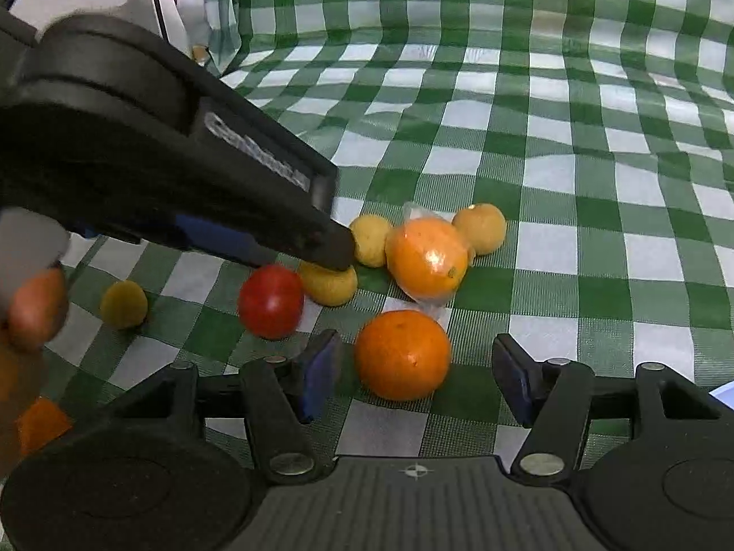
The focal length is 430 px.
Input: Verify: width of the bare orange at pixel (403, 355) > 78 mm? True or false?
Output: false
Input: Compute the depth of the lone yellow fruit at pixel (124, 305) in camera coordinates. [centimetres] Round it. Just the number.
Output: 18
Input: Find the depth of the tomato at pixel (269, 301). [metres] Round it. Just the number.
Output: 0.18
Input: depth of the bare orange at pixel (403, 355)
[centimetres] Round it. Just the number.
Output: 16
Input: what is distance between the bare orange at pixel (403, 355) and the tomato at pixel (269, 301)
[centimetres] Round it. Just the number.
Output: 6
